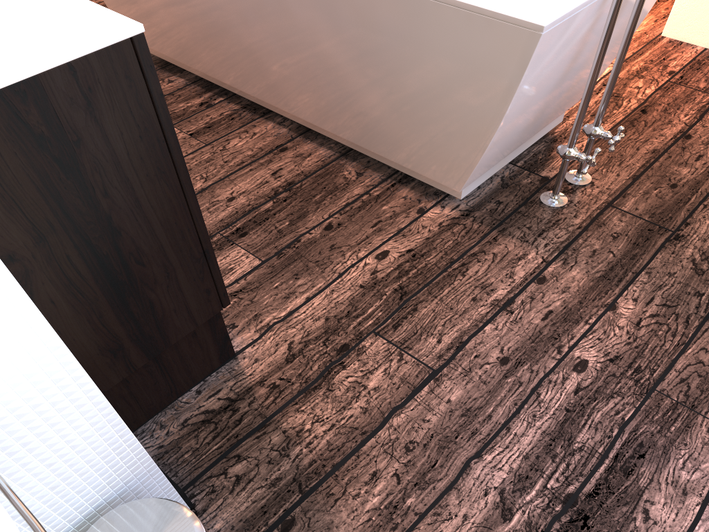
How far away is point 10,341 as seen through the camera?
0.71m

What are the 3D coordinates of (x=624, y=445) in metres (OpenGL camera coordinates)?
(0.61, -0.35, -1.39)

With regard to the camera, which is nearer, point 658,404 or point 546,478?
point 546,478

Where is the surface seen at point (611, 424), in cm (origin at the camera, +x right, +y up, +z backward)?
(60, -31, -143)

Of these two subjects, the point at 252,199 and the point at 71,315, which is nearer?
the point at 71,315

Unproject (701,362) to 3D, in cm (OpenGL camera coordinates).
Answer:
(87, -18, -154)

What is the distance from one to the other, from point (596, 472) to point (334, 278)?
0.84 metres

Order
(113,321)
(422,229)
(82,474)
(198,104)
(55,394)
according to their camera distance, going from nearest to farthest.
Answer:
(55,394) → (82,474) → (113,321) → (422,229) → (198,104)

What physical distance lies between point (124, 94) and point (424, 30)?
0.89 m

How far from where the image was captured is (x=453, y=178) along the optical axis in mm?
1842

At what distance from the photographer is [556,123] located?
2226 mm

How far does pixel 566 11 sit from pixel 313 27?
753mm

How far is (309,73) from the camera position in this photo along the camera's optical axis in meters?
1.97

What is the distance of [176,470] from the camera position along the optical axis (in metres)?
1.38

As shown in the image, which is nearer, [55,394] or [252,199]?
[55,394]

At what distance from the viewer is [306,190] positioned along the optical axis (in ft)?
6.73

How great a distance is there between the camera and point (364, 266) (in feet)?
5.89

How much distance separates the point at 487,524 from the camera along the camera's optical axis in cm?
129

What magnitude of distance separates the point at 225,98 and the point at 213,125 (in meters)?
0.20

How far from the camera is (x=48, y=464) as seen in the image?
891 mm

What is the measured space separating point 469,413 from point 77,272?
91cm

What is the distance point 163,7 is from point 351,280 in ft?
4.47

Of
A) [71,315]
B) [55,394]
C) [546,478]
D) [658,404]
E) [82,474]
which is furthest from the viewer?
[658,404]
